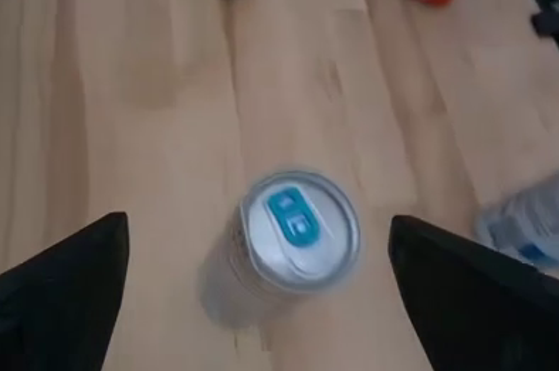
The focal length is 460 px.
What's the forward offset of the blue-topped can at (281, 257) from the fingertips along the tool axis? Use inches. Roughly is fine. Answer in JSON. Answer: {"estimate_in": 2}
